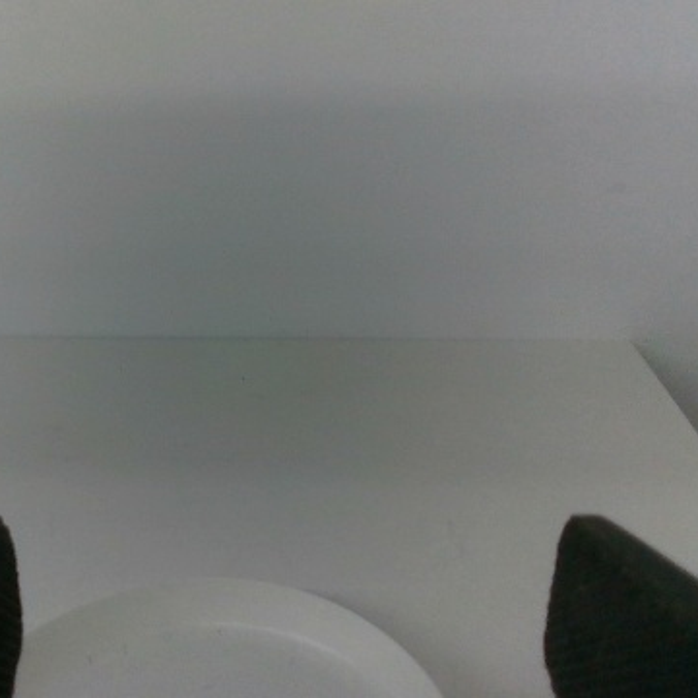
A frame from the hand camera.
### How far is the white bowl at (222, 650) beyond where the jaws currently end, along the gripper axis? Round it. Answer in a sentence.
It's 20 centimetres.

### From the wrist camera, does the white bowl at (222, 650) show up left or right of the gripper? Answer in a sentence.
I'm going with left.

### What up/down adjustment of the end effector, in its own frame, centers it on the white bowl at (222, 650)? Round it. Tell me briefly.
Looks like 17 centimetres down.

